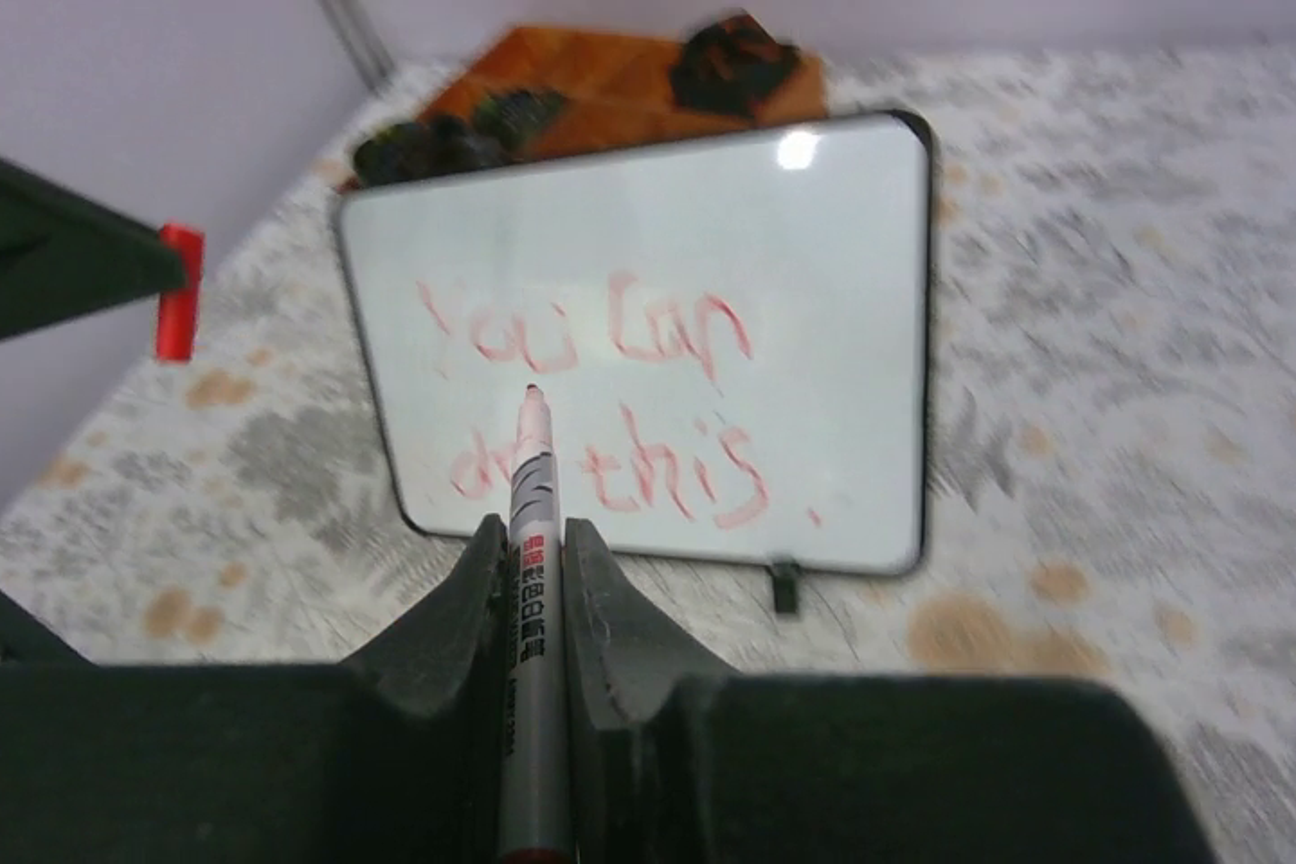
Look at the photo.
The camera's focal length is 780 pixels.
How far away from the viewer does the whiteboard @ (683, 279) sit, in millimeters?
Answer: roughly 353 millimetres
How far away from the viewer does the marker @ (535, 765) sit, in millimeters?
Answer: roughly 89 millimetres
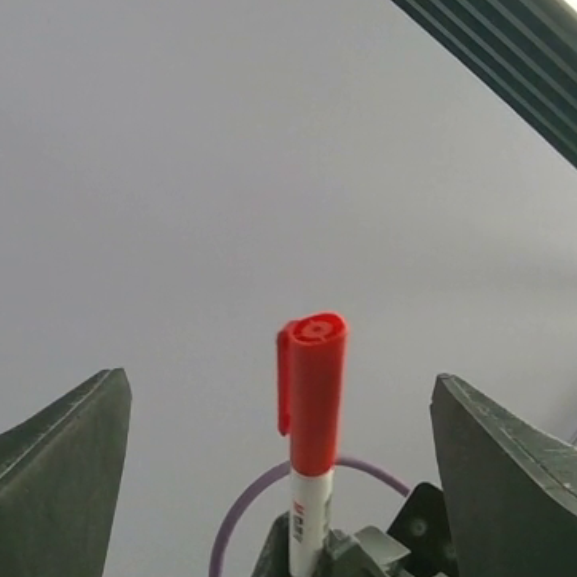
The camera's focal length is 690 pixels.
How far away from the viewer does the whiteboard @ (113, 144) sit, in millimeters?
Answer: roughly 806 millimetres
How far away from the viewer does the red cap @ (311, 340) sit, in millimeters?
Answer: roughly 140 millimetres
